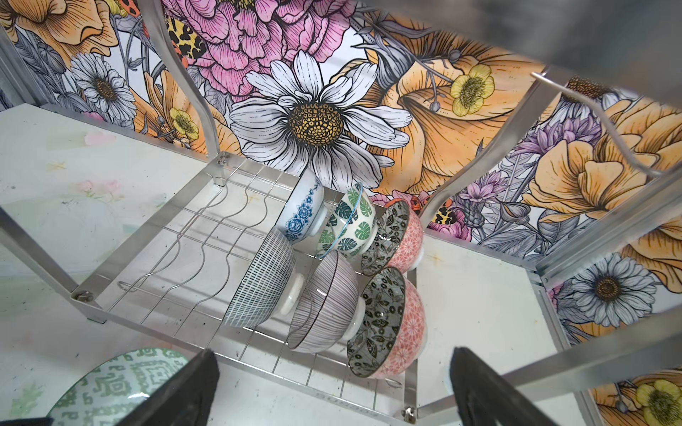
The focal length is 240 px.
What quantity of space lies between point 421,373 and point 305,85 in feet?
1.47

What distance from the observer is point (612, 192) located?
0.41 m

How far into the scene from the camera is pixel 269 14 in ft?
1.14

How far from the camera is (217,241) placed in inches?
15.34

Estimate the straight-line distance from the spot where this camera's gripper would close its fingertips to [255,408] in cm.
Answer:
23.9

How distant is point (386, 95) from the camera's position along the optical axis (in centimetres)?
38.5

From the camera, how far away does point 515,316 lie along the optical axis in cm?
42.0

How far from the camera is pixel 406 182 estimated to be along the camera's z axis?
0.48 metres

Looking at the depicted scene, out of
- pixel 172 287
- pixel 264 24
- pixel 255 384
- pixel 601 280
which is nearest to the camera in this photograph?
pixel 255 384

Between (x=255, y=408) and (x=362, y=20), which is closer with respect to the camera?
(x=255, y=408)

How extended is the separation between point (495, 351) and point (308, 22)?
1.776ft

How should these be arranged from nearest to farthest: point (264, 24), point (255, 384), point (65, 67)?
point (255, 384) < point (264, 24) < point (65, 67)

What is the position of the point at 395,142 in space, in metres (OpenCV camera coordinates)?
(0.112, -0.141, 0.432)

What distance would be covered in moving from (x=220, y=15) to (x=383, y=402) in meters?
0.56

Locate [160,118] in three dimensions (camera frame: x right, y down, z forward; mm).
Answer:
(-370, -216, 510)

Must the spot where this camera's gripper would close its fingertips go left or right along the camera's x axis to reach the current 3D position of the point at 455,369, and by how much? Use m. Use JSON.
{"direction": "right", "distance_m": 0.045}

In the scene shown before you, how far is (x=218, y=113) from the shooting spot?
1.547ft

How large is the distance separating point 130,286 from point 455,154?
1.756ft

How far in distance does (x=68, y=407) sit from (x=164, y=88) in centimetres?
48.4

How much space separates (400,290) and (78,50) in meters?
0.70

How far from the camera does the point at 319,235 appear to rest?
1.427 feet

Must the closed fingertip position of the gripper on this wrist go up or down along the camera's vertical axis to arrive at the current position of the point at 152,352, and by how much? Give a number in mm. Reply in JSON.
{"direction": "down", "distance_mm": 66}

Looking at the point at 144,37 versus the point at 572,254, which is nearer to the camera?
the point at 144,37

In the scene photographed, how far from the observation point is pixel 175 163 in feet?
1.58

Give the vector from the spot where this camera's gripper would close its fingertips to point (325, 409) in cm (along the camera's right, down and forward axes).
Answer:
(-0.9, 15.1, 18.5)

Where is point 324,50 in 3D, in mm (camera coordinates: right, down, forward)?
(-14, -250, 362)

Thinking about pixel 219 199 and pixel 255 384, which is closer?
pixel 255 384
